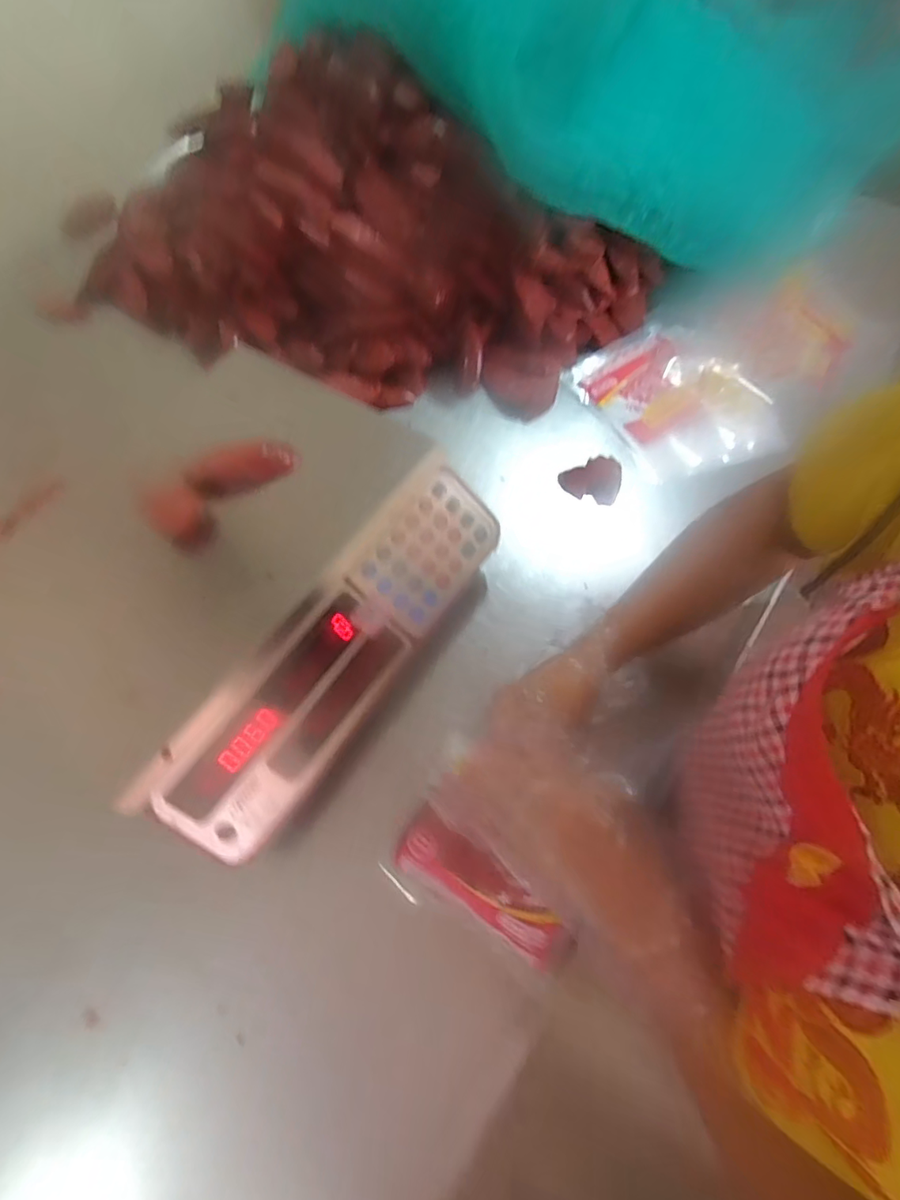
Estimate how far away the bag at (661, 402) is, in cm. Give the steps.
Opposite edges: (623, 339), (734, 465)
True span: about 19.2 cm
Apparent span = sqrt((734 - 623)^2 + (465 - 339)^2) = 168 px
Focal length: about 530 px
Depth = focal length * true span / apparent span = 530 * 19.2 / 168 = 60.6 cm
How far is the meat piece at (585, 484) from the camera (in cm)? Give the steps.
Opposite edges: (557, 481), (622, 481)
True span: about 6.8 cm
Apparent span = 622 - 557 = 65 px
Depth = focal length * true span / apparent span = 530 * 6.8 / 65 = 55.4 cm
